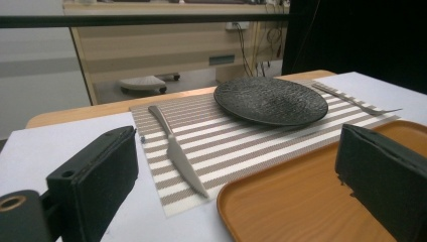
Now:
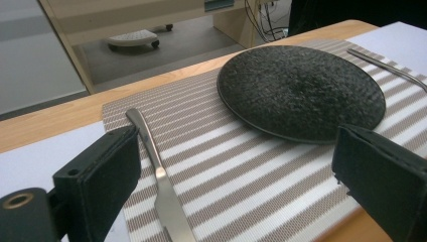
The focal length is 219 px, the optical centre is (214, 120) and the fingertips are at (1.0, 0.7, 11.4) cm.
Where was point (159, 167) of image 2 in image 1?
[170, 134]
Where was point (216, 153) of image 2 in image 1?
[212, 131]
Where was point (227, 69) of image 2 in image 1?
[221, 87]
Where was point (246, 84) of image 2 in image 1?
[235, 96]
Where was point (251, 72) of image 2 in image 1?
[239, 90]
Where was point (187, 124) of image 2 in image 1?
[191, 116]
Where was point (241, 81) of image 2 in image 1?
[231, 94]
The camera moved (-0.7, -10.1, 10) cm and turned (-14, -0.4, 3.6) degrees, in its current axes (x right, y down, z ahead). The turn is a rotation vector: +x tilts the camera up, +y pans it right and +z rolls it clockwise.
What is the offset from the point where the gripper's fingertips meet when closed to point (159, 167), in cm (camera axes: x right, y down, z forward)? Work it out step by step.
Same point in image 1: (170, 134)
Lens distortion: small
Without the rotation = (170, 134) rotated by (14, 0.4, -3.6) degrees = (170, 83)
Parallax in y = 83 − 167 = -84 px
Pixels from centre = 83 − 120 = -37 px
Depth = (focal length × move down − pixels from centre × move ahead) ÷ parallax = (219 × (-10.1) − (-37) × 10) ÷ (-84) = (-2211.9 − (-370)) ÷ (-84) = -1841.9 ÷ (-84) = 21.9 cm
Right of the camera = (x − centre x) × depth ÷ focal length = (159 − 214) × 21.9 ÷ 219 = -5.5 cm
Down from the camera = (y − centre y) × depth ÷ focal length = (167 − 120) × 21.9 ÷ 219 = 4.7 cm
From the fingertips = (right, down, depth) − fingertips = (-5.5, 4.7, 21.9) − (1.0, 0.7, 11.4) = (-6.5, 4.0, 10.5) cm
Between the fingers? no
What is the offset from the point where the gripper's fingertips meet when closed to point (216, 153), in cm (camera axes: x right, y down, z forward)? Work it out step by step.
Same point in image 1: (212, 131)
Lens distortion: small
Without the rotation = (212, 131) rotated by (14, 0.4, -3.6) degrees = (213, 77)
Parallax in y = 77 − 153 = -76 px
Pixels from centre = 77 − 120 = -43 px
Depth = (focal length × move down − pixels from centre × move ahead) ÷ parallax = (219 × (-10.1) − (-43) × 10) ÷ (-76) = (-2211.9 − (-430)) ÷ (-76) = -1781.9 ÷ (-76) = 23.4 cm
Right of the camera = (x − centre x) × depth ÷ focal length = (216 − 214) × 23.4 ÷ 219 = 0.2 cm
Down from the camera = (y − centre y) × depth ÷ focal length = (153 − 120) × 23.4 ÷ 219 = 3.5 cm
From the fingertips = (right, down, depth) − fingertips = (0.2, 3.5, 23.4) − (1.0, 0.7, 11.4) = (-0.8, 2.8, 12.0) cm
Between the fingers? no
